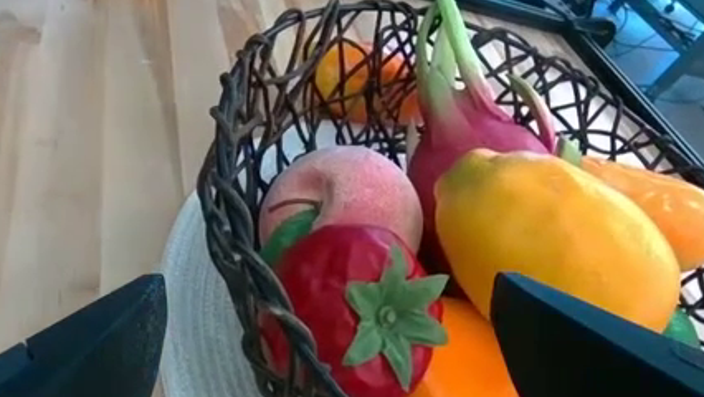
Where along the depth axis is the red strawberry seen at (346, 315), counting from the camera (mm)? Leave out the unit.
183
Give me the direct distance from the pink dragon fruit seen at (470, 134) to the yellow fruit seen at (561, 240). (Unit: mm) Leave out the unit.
95
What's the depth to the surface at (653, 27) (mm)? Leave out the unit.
3711
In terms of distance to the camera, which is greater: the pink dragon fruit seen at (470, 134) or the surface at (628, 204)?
pink dragon fruit seen at (470, 134)
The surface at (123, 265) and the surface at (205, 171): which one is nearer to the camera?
surface at (205, 171)
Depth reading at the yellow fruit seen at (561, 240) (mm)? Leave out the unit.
209
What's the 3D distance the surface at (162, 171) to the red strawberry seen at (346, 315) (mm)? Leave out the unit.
182
